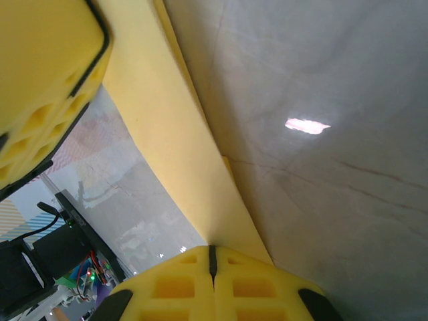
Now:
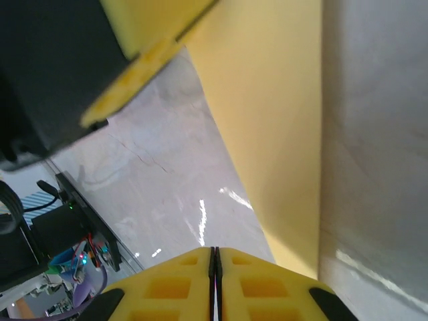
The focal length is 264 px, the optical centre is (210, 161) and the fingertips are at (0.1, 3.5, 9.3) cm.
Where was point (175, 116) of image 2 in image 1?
[119, 140]
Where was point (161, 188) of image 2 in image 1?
[130, 211]
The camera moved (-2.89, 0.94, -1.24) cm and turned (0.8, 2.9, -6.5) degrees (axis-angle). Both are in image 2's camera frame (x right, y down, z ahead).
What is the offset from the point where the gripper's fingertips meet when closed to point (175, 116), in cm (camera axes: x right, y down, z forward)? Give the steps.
Match in image 1: (119, 140)
Lens distortion: small
With the camera's turn undone = (119, 140) rotated by (-0.8, -2.9, 6.5) degrees = (107, 132)
Shift in x = 107 - 175 = -68 px
Pixels from centre = 107 - 210 = -103 px
Depth = (focal length * move right - pixels from centre * move ahead) / shift = (264 * (-2.89) - (-103) * (-1.24)) / (-68) = (-762.96 - 127.72) / (-68) = -890.68 / (-68) = 13.1 cm
Right of the camera = (x - centre x) * depth / focal length = (175 - 210) * 13.1 / 264 = -1.7 cm
Down from the camera = (y - centre y) * depth / focal length = (116 - 161) * 13.1 / 264 = -2.2 cm
From the fingertips = (right, down, depth) - fingertips = (-1.7, -2.2, 13.1) - (0.1, 3.5, 9.3) = (-1.8, -5.7, 3.8) cm
Between the fingers? no
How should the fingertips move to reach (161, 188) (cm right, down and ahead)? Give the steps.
Match in image 1: (130, 211)
Lens distortion: small
With the camera's turn undone = (130, 211) rotated by (-0.8, -2.9, 6.5) degrees = (109, 205)
Shift in x = 109 - 161 = -52 px
Pixels from centre = 109 - 210 = -101 px
Depth = (focal length * move right - pixels from centre * move ahead) / shift = (264 * (-2.89) - (-101) * (-1.24)) / (-52) = (-762.96 - 125.24) / (-52) = -888.2 / (-52) = 17.1 cm
Right of the camera = (x - centre x) * depth / focal length = (161 - 210) * 17.1 / 264 = -3.2 cm
Down from the camera = (y - centre y) * depth / focal length = (188 - 161) * 17.1 / 264 = 1.7 cm
From the fingertips = (right, down, depth) - fingertips = (-3.2, 1.7, 17.1) - (0.1, 3.5, 9.3) = (-3.3, -1.8, 7.8) cm
Between the fingers? no
